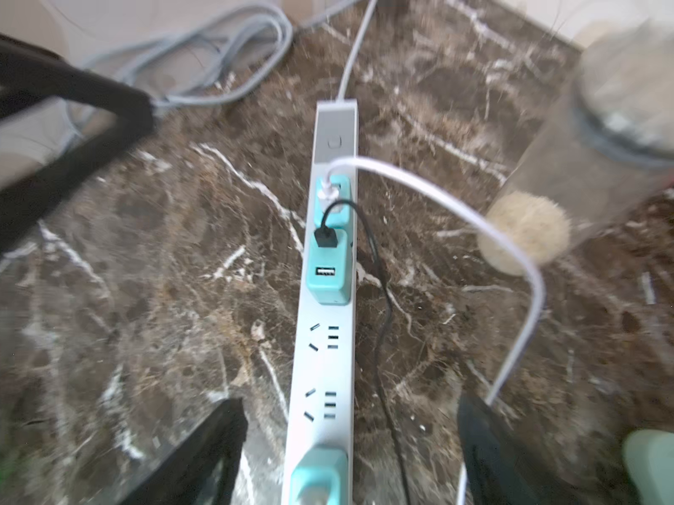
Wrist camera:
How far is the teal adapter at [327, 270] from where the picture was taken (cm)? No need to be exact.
The distance from the camera to the teal adapter at [327, 270] is 18 cm.
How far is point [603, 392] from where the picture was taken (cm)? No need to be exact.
The distance from the camera to point [603, 392] is 20 cm.
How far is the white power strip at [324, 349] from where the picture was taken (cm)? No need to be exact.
The distance from the camera to the white power strip at [324, 349] is 21 cm.
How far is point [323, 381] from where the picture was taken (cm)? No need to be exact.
The distance from the camera to point [323, 381] is 20 cm.
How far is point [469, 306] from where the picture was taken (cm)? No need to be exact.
The distance from the camera to point [469, 306] is 24 cm.
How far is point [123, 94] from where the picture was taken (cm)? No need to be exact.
The distance from the camera to point [123, 94] is 11 cm.
